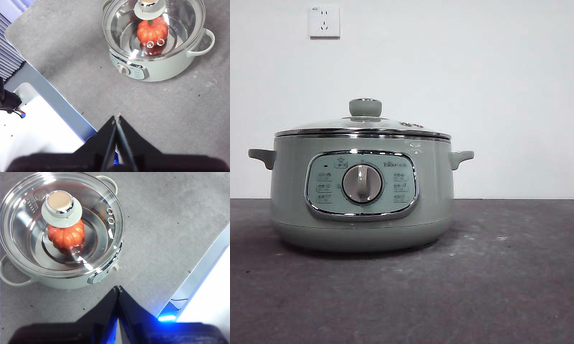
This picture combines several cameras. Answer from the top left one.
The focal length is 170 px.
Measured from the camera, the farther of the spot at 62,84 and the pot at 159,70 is the spot at 62,84.
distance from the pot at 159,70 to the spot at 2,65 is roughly 60.5 inches
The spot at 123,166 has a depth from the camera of 3.0 inches.
